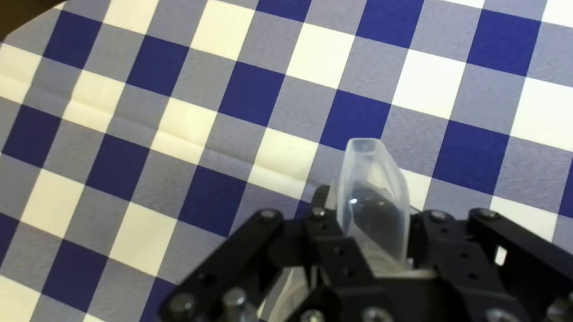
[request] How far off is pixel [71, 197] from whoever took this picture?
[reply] Its depth is about 25.5 cm.
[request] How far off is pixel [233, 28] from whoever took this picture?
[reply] Its depth is about 26.1 cm.
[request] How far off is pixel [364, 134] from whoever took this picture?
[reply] Its depth is about 23.6 cm.
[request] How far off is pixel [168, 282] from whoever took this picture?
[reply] Its depth is about 23.6 cm.
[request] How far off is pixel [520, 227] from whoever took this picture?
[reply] Its depth is about 11.6 cm.
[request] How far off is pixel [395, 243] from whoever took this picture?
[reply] Its depth is about 13.9 cm.
